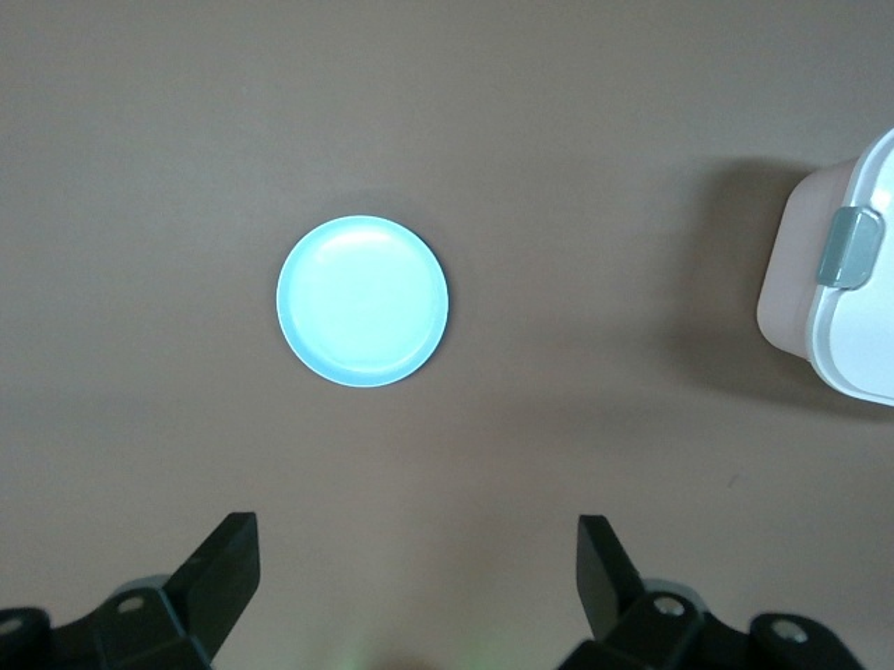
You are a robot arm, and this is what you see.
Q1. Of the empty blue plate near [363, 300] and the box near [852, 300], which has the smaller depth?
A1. the box

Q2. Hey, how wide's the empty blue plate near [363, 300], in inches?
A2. 7.4in

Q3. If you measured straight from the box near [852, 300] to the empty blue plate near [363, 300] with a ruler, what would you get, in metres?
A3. 0.454m

